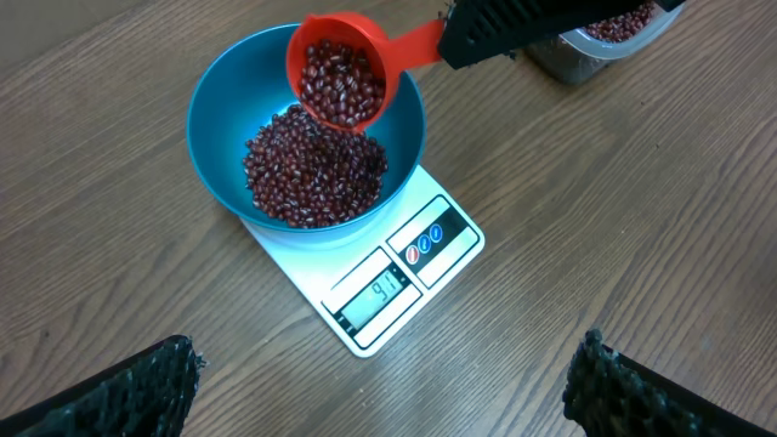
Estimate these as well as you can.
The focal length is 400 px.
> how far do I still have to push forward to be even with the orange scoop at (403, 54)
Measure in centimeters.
14.4 centimeters
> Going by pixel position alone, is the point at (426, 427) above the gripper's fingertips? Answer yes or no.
No
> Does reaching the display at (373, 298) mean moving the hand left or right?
Left
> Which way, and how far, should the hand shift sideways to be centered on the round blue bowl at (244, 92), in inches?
4.7 inches to the left
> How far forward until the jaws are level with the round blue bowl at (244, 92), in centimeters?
25.9 centimeters
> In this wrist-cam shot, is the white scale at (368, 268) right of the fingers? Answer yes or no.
No
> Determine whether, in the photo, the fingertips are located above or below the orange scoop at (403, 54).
Below
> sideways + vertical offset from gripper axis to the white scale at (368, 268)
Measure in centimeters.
1.9 centimeters to the left and 11.0 centimeters down
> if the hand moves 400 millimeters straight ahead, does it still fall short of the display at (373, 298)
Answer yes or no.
No
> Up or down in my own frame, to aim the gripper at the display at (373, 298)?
Down
